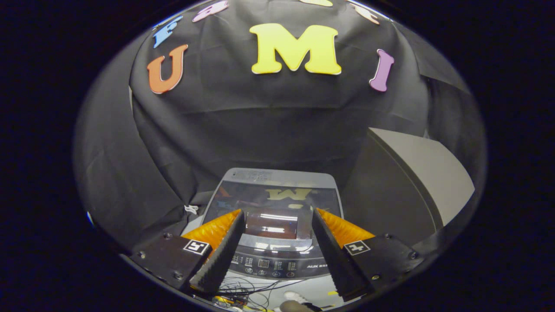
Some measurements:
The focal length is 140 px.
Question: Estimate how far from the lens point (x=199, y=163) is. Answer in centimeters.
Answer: Around 74.4 cm.

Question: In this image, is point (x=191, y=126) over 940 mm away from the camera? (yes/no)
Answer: no

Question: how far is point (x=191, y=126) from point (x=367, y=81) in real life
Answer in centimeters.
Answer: About 89.1 cm.

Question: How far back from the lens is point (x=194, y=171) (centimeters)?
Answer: 79.8 cm or so.

